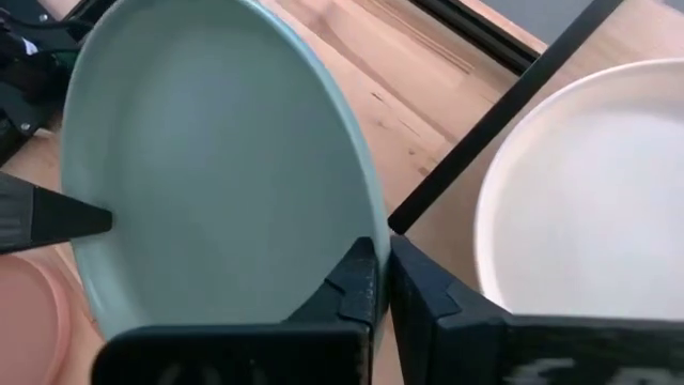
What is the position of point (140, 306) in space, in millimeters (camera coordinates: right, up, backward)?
(-111, -60, -184)

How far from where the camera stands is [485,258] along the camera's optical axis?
17.2 centimetres

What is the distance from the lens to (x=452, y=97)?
36.0 cm

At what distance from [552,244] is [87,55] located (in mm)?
242

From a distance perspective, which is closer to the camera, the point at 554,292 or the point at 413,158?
the point at 554,292

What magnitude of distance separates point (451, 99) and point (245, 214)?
28.2 centimetres

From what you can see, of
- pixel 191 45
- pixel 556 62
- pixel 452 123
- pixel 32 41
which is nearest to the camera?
pixel 191 45

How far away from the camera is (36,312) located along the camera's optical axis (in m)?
0.401

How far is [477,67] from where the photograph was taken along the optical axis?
361 mm

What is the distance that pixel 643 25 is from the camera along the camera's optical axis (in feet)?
0.635

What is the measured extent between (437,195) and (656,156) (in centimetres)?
12.1

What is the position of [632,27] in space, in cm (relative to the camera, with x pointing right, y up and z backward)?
(16.1, 9.4, -19.5)

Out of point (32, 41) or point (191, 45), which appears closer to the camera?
point (191, 45)

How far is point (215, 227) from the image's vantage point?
6.19 inches

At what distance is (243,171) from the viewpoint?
14.2cm

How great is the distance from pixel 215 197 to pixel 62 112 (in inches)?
17.50

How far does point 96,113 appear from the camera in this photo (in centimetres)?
17.0

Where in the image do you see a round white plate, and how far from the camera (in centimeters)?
[588,203], 18.2 centimeters
